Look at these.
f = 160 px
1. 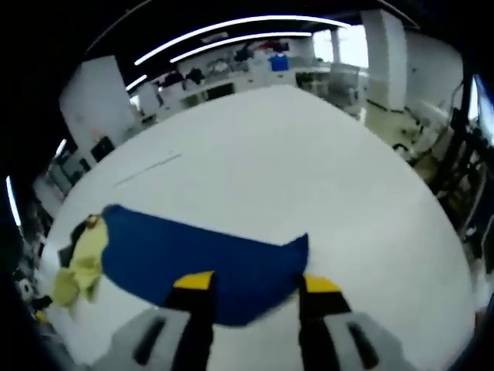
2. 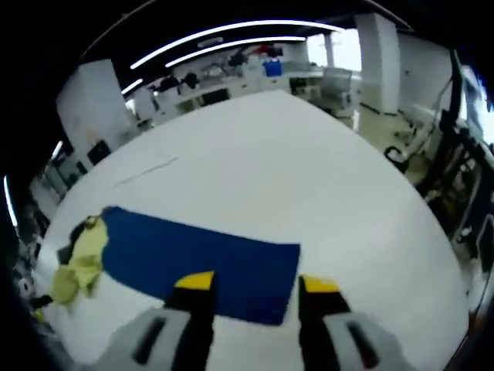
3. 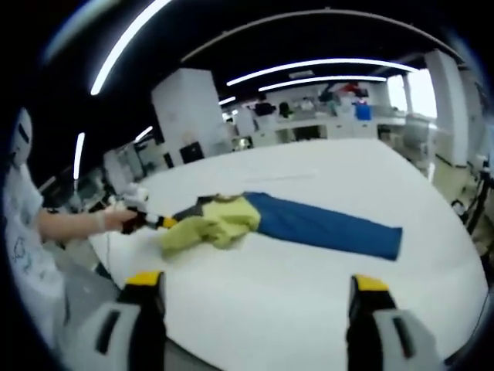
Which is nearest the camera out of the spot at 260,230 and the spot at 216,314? spot at 216,314
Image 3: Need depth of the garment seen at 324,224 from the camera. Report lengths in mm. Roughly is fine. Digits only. 318
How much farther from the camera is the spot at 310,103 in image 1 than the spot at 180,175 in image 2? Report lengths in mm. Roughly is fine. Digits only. 114
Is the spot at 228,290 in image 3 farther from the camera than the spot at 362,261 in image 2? Yes.
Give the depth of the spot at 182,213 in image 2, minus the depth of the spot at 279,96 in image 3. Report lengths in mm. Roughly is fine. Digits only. -4776
